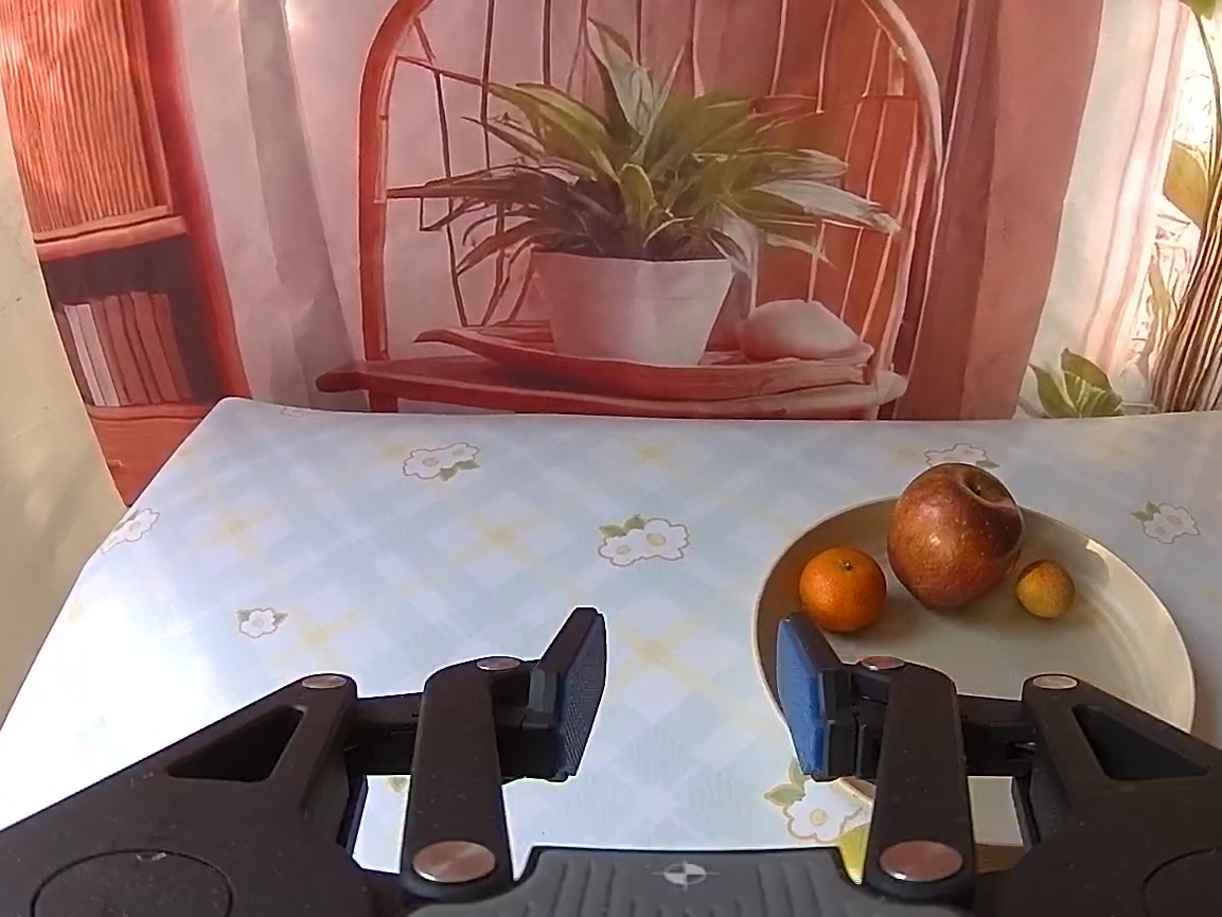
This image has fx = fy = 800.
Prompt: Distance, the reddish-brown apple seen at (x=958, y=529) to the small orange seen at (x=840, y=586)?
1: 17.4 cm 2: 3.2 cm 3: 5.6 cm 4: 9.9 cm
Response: 3

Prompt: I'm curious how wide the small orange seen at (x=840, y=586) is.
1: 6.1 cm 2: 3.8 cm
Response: 2

